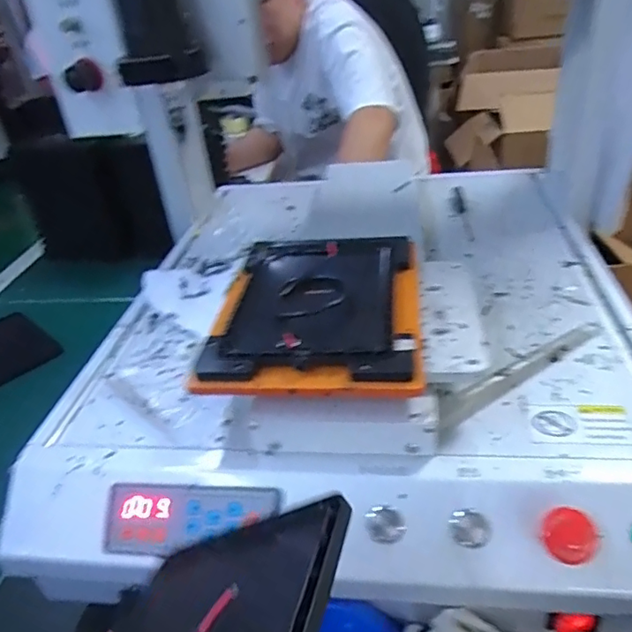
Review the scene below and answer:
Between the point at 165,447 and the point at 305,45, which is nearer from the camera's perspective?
the point at 165,447

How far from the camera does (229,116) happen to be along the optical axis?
185.8 centimetres

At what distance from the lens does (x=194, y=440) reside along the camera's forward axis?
381mm

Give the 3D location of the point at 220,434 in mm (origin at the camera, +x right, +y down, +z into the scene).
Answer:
(-67, 83, 381)

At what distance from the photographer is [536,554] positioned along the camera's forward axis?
12.30 inches

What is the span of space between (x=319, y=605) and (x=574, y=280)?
1.391ft

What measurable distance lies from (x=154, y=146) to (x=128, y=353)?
0.305 meters

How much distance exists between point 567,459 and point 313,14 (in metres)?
1.153

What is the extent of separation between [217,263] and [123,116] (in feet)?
0.717

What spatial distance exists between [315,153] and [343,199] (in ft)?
2.256

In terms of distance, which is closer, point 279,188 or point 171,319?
point 171,319

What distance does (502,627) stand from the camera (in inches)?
14.26

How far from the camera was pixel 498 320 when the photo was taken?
46.2cm

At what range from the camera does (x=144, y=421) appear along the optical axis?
395mm

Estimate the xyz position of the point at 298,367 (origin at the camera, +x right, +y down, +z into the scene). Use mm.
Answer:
(-11, 33, 351)

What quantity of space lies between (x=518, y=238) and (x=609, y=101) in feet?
0.628

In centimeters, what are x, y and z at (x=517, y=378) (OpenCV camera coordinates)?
(14.5, 4.5, 39.1)

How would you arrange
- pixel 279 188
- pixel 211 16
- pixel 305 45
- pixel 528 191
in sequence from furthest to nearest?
pixel 305 45
pixel 279 188
pixel 528 191
pixel 211 16

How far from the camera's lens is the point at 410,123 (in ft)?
4.397

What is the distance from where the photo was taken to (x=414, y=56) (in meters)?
2.309

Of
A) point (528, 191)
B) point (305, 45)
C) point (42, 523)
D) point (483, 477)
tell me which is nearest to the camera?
point (483, 477)

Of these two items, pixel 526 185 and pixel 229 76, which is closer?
pixel 229 76

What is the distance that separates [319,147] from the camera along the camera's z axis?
4.392ft
